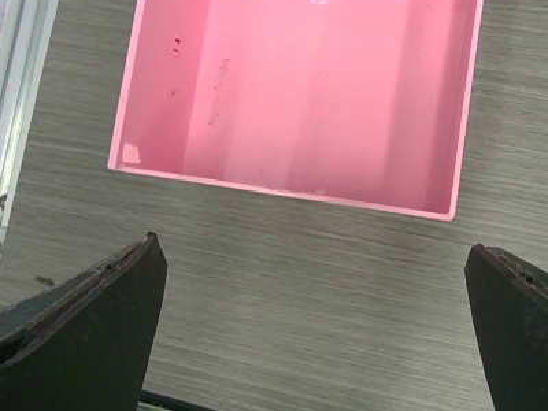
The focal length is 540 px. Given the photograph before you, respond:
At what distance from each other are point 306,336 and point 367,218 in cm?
7.8

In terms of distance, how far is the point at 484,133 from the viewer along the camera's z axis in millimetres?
294

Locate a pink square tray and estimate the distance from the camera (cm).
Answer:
(303, 67), 32.0 cm

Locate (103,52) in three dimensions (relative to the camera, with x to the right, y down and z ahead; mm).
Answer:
(-109, -99, 357)

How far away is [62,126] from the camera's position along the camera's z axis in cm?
36.3

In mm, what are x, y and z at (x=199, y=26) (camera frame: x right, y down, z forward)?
(-45, -108, 327)

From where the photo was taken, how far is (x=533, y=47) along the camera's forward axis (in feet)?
0.95

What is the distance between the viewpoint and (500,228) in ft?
0.95

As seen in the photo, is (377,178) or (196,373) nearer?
(377,178)

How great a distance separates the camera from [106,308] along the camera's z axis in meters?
0.11

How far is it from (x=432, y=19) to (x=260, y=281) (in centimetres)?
18.3

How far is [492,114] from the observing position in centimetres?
29.3

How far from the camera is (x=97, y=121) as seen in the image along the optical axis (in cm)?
35.6

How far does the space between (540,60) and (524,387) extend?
238mm

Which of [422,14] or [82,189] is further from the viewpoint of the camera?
[82,189]

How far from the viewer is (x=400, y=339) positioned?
0.992 feet

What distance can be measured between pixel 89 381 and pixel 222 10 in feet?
0.90
